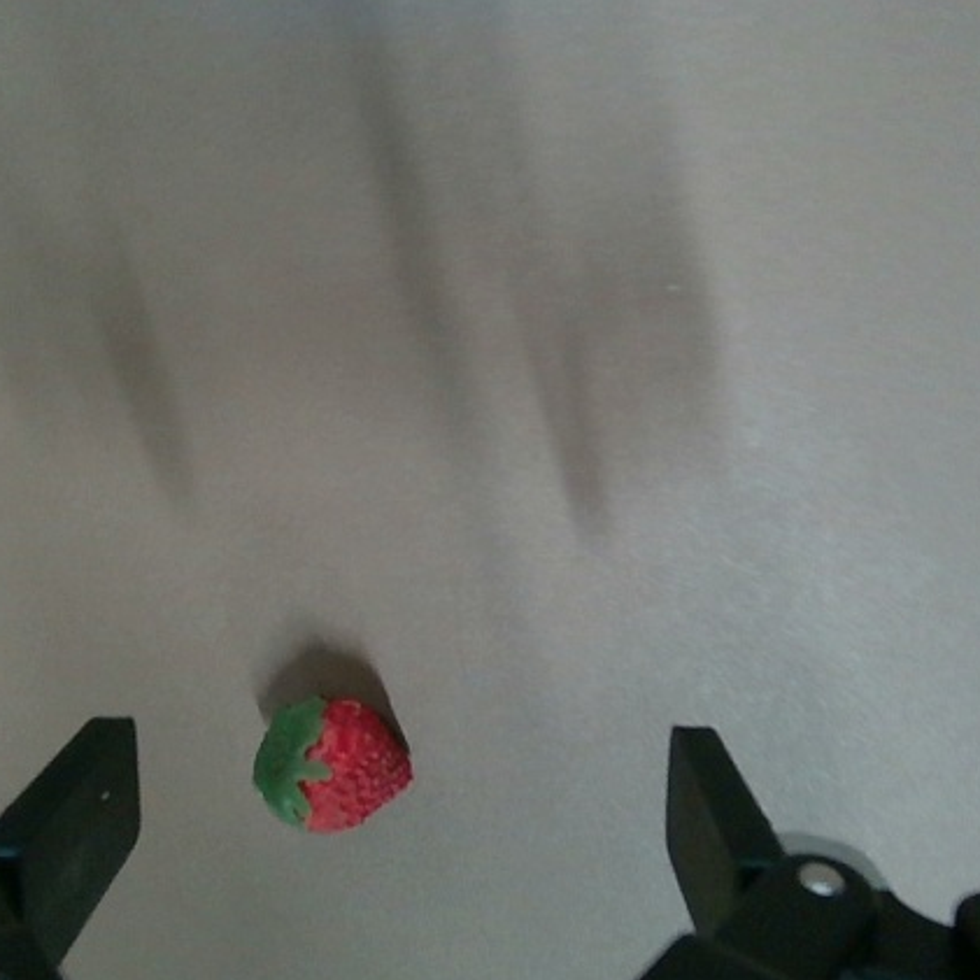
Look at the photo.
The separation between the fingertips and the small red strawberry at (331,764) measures 42 mm.
